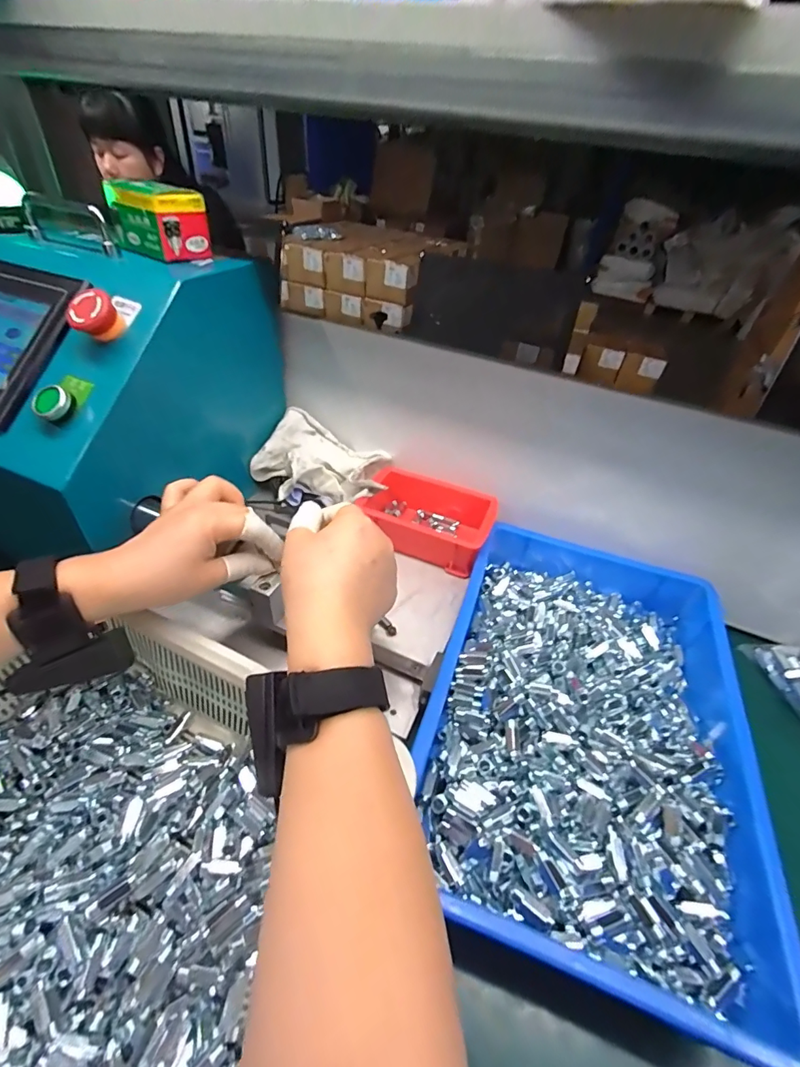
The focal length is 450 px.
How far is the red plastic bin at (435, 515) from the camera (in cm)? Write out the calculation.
Opposite edges: (357, 499), (480, 550)
Physical span ~ 15.8 cm
Apparent span = sqrt((480 - 357)**2 + (550 - 499)**2) = 133 px
Distance = focal length * physical span / apparent span = 450 * 15.8 / 133 = 53.5 cm
